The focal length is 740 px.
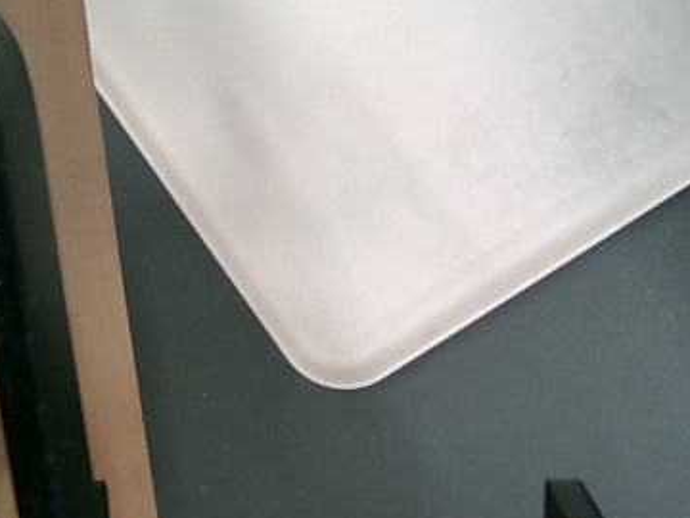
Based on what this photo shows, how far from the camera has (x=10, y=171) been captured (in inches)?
4.10

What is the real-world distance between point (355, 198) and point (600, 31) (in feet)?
0.463

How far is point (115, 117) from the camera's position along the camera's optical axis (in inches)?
14.94

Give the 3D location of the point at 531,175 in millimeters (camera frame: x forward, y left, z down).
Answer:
(358, -91, -41)

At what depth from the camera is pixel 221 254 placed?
385 mm

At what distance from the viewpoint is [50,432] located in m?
0.110

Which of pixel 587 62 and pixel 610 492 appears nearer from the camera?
pixel 587 62

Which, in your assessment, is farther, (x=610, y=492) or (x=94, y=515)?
(x=610, y=492)

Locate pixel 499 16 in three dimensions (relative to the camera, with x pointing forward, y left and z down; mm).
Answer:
(345, -73, -115)

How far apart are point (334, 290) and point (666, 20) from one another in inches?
8.08

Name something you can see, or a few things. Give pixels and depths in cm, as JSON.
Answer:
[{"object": "long black bar handle", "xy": [2, 261], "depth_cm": 10.4}]

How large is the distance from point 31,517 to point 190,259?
0.283 metres

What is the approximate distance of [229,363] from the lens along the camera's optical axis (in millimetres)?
398

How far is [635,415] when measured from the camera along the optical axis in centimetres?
37.4

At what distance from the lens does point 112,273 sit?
22.3cm

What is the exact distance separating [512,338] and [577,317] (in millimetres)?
34

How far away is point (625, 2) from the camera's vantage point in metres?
0.336

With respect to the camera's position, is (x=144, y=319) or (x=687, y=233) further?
(x=144, y=319)
